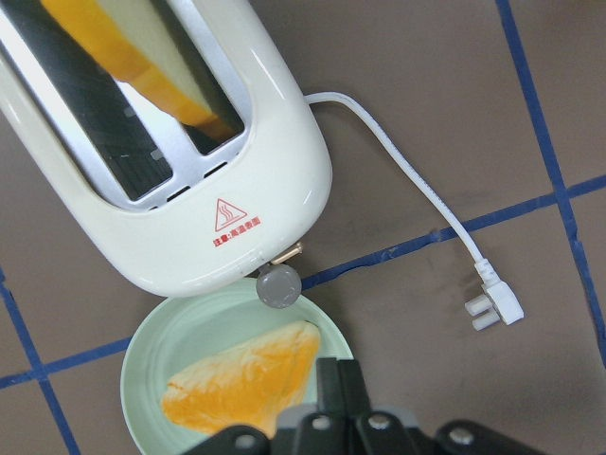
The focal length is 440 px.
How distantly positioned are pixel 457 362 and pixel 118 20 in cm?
35.4

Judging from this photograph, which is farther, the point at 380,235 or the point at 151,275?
the point at 380,235

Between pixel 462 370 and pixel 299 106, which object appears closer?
pixel 299 106

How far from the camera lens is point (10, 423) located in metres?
0.397

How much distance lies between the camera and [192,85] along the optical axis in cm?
21.0

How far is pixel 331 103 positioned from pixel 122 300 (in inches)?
9.67

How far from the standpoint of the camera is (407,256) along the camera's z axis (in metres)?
0.369

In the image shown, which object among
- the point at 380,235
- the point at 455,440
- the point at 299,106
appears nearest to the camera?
the point at 455,440

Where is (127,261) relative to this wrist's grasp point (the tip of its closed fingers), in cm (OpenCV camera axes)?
(-10.0, -4.2, 5.7)

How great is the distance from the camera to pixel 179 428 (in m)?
0.384

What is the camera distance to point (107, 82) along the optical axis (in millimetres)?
272

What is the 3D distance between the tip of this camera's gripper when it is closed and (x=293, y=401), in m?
0.208

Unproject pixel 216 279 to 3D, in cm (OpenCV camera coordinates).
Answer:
(-4.6, 2.7, 21.9)

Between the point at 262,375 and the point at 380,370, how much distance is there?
0.107 m

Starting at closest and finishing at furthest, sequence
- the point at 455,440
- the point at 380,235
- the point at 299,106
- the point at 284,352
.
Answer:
the point at 455,440
the point at 299,106
the point at 284,352
the point at 380,235

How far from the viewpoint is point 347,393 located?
0.131 meters

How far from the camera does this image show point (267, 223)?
8.32 inches

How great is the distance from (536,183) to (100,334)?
1.291 ft

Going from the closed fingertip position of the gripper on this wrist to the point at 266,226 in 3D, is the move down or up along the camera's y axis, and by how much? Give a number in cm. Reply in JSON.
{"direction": "up", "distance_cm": 5.9}

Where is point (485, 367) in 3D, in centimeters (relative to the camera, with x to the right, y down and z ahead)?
(15.3, 12.3, 37.7)

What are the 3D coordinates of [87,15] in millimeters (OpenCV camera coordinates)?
(-72, -68, 142)

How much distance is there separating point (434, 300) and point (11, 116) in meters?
0.320

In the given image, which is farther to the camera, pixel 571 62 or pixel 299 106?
pixel 571 62

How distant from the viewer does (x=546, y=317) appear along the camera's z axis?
0.371 meters

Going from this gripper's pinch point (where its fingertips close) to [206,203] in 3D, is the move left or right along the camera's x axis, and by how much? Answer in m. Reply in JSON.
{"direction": "left", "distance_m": 0.060}

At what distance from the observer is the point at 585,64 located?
13.68 inches

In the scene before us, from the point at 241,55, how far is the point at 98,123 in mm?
90
